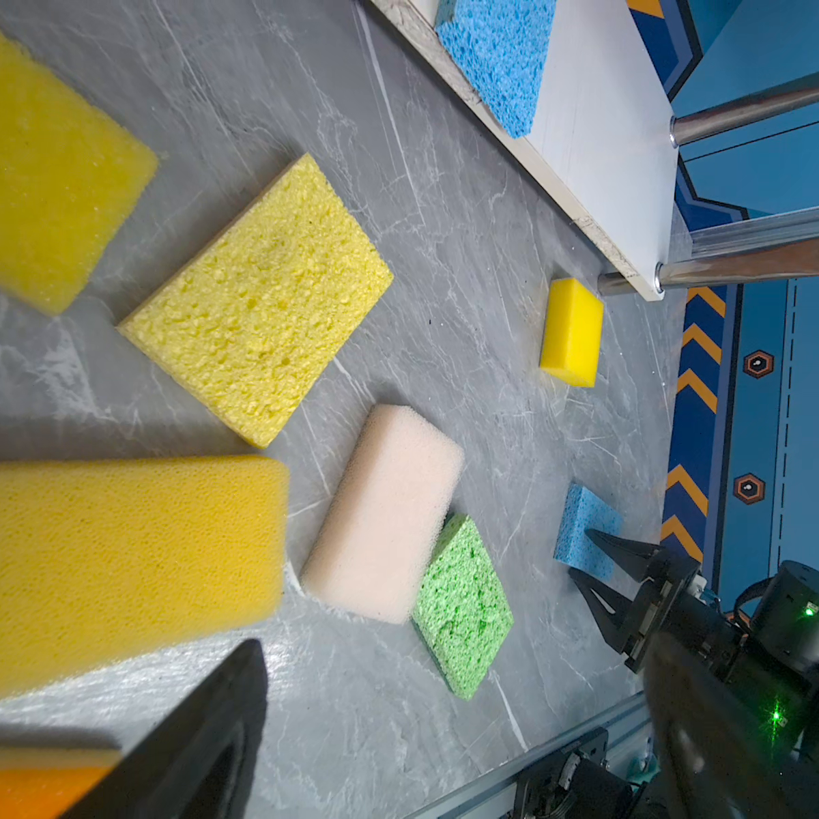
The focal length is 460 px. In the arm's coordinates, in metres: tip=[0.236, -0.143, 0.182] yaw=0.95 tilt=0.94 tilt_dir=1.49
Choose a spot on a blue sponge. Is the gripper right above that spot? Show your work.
Blue sponge: at (495, 35)
Going straight down, the gripper lands at: (181, 527)
Gap right in the picture ≈ 0.136 m
Gap up in the picture ≈ 0.229 m
Picture right, in the arm's axes = (cos(yaw), sin(yaw)) = (cos(0.95), sin(0.95)) = (0.582, 0.813)
Picture up, in the arm's axes = (-sin(yaw), cos(yaw)) = (-0.813, 0.582)
Move = gap right * picture right + gap up * picture up = 0.136 * (0.582, 0.813) + 0.229 * (-0.813, 0.582) = (-0.107, 0.244) m
Goal = tip + move = (0.236, -0.143) + (-0.107, 0.244) = (0.129, 0.101) m
Distance to move = sqrt((-0.107)^2 + 0.244^2) = 0.266 m
Lined up (within 0.02 m)? 0.266 >= 0.02, so no
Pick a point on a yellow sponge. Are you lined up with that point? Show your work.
Yellow sponge: at (244, 325)
Going straight down, the gripper lands at: (181, 527)
Gap right in the picture ≈ 0.031 m
Gap up in the picture ≈ 0.081 m
Picture right, in the arm's axes = (cos(yaw), sin(yaw)) = (cos(0.95), sin(0.95)) = (0.582, 0.813)
Picture up, in the arm's axes = (-sin(yaw), cos(yaw)) = (-0.813, 0.582)
Move = gap right * picture right + gap up * picture up = 0.031 * (0.582, 0.813) + 0.081 * (-0.813, 0.582) = (-0.048, 0.072) m
Goal = tip + move = (0.236, -0.143) + (-0.048, 0.072) = (0.188, -0.071) m
Distance to move = sqrt((-0.048)^2 + 0.072^2) = 0.087 m
Lined up (within 0.02 m)? 0.087 >= 0.02, so no
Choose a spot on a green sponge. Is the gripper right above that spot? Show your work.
Green sponge: at (463, 618)
Going straight down, the gripper lands at: (181, 527)
Gap right in the picture ≈ 0.188 m
Gap up in the picture ≈ -0.106 m
Picture right, in the arm's axes = (cos(yaw), sin(yaw)) = (cos(0.95), sin(0.95)) = (0.582, 0.813)
Picture up, in the arm's axes = (-sin(yaw), cos(yaw)) = (-0.813, 0.582)
Move = gap right * picture right + gap up * picture up = 0.188 * (0.582, 0.813) + (-0.106) * (-0.813, 0.582) = (0.196, 0.091) m
Goal = tip + move = (0.236, -0.143) + (0.196, 0.091) = (0.432, -0.052) m
Distance to move = sqrt(0.196^2 + 0.091^2) = 0.216 m
Lined up (within 0.02 m)? 0.216 >= 0.02, so no
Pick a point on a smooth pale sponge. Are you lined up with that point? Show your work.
Smooth pale sponge: at (103, 561)
Going straight down, the gripper lands at: (181, 527)
Gap right in the picture ≈ -0.026 m
Gap up in the picture ≈ -0.005 m
Picture right, in the arm's axes = (cos(yaw), sin(yaw)) = (cos(0.95), sin(0.95)) = (0.582, 0.813)
Picture up, in the arm's axes = (-sin(yaw), cos(yaw)) = (-0.813, 0.582)
Move = gap right * picture right + gap up * picture up = -0.026 * (0.582, 0.813) + (-0.005) * (-0.813, 0.582) = (-0.011, -0.024) m
Goal = tip + move = (0.236, -0.143) + (-0.011, -0.024) = (0.225, -0.167) m
Distance to move = sqrt((-0.011)^2 + (-0.024)^2) = 0.026 m
Lined up (within 0.02 m)? 0.026 >= 0.02, so no
